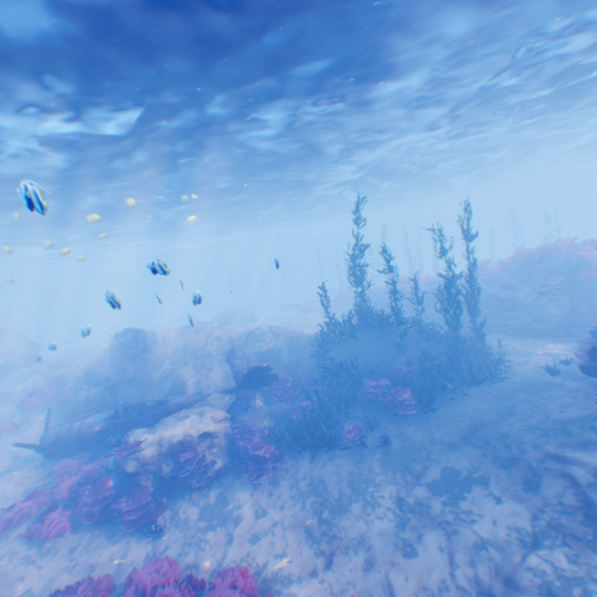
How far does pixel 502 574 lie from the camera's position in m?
6.16

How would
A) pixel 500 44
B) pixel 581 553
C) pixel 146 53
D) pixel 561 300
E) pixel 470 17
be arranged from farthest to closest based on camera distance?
pixel 561 300 > pixel 500 44 > pixel 470 17 > pixel 146 53 > pixel 581 553

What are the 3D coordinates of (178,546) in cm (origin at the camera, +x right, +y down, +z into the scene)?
(-369, 761, 936)

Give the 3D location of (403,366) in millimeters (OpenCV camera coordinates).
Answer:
(4658, 3044, 13762)

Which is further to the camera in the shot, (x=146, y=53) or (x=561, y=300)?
(x=561, y=300)

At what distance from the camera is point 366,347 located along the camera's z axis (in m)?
15.0

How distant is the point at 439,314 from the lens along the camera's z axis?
884 inches

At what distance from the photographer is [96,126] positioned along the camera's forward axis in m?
12.1

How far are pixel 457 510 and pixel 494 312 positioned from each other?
15.2m

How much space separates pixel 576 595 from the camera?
5314mm

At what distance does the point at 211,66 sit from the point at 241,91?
1.83 m

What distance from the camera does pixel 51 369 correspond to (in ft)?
71.0

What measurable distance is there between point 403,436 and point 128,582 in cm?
903

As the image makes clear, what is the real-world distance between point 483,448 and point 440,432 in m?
1.55

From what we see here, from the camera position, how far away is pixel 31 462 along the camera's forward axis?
13.9m

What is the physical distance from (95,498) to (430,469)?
1093 centimetres

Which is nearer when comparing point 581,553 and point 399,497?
point 581,553

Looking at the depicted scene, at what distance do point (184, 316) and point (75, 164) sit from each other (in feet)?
111

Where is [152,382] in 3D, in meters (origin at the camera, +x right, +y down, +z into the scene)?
(-7.80, 4.48, 16.34)

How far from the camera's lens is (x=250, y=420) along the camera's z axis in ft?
43.5

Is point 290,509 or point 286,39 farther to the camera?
point 290,509

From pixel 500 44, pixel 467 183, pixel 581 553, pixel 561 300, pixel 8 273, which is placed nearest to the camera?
pixel 581 553

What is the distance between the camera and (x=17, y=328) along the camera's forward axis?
27.2 m
